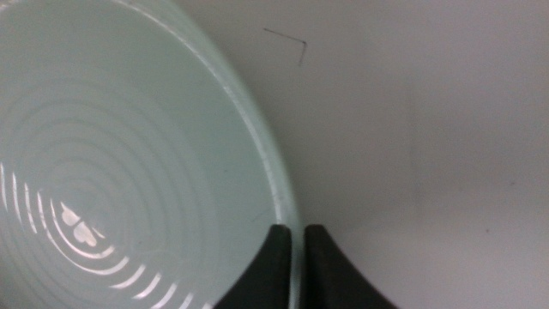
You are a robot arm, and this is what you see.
The distance between the lens and the spot at pixel (244, 69) is 12.4 cm.
The distance of the spot at pixel (147, 236) from the spot at pixel (151, 92) is about 5.2 cm.
The picture puts the spot at pixel (130, 141) at a depth of 13.6 cm.
Seen from the camera, of the spot at pixel (236, 285) and the spot at pixel (147, 236) the further one is the spot at pixel (147, 236).
In camera coordinates, the spot at pixel (124, 70) has a depth of 13.1 cm.
Judging by eye, the spot at pixel (147, 225) is 14.1 cm from the camera.
Relative to the camera, the spot at pixel (151, 92) sits at a depth of 13.0 cm.
As the crow flies, the spot at pixel (124, 70) to the spot at pixel (130, 141) is 2.4 cm.
